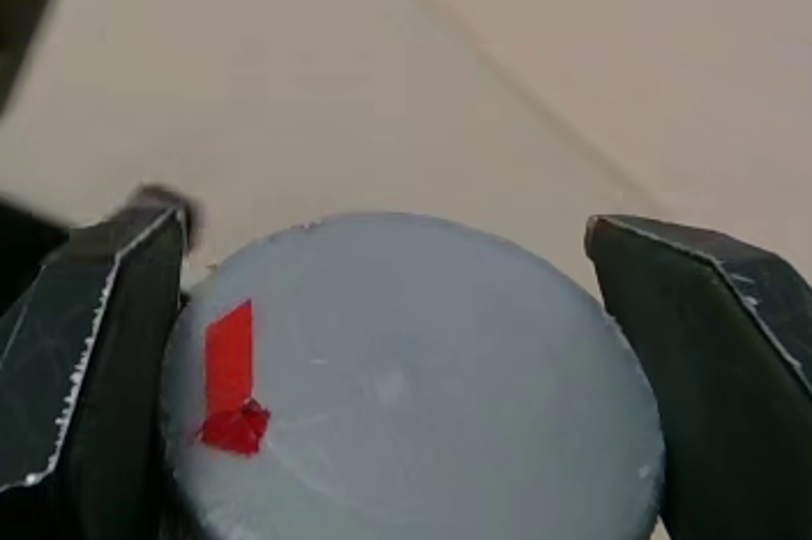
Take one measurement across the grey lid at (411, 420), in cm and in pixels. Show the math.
Actual span ≈ 4.4 cm
Edge pixels: (167, 360), (657, 482)
Span in the image = √((657 − 167)² + (482 − 360)²) = 505 px
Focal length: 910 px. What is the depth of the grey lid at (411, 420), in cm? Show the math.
Depth = focal length × actual span ÷ span in the image = 910 × 4.4 ÷ 505 = 7.9 cm
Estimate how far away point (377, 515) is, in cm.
7.1
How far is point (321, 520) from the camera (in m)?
0.070
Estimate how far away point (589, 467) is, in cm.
7.6
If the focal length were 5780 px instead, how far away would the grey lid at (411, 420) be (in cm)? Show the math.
Depth = focal length × actual span ÷ span in the image = 5780 × 4.4 ÷ 505 = 50.4 cm
